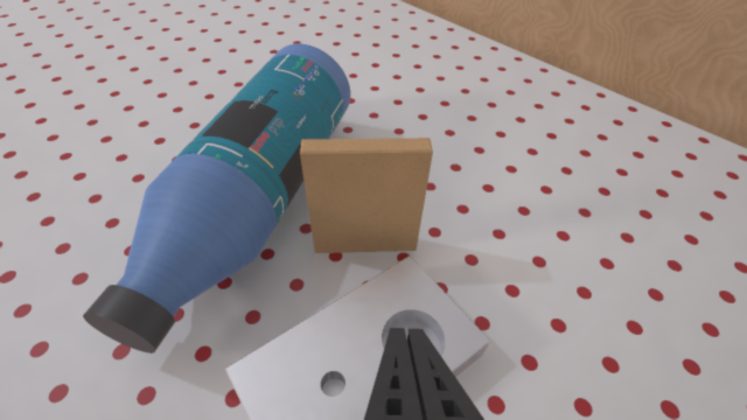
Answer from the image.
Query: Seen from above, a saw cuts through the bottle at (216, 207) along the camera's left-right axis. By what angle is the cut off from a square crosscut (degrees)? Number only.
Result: 16
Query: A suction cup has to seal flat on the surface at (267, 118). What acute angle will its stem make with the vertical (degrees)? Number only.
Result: 23
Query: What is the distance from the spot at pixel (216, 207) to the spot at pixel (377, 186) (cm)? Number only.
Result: 7.1
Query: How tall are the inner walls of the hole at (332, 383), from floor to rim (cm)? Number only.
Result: 0.9
